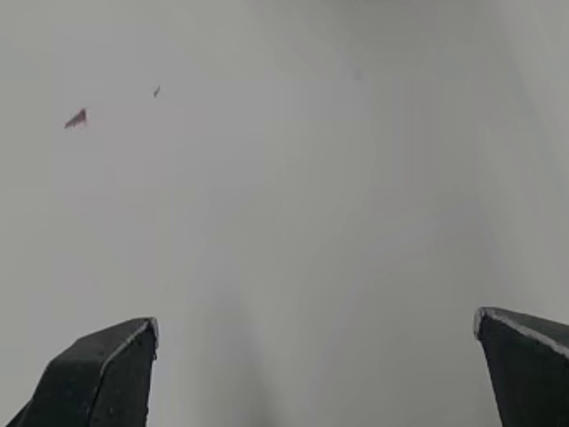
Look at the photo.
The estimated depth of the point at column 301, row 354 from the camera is 15.2 centimeters.
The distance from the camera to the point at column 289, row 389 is 14.9 centimeters.
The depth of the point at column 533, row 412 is 8.4 centimeters.
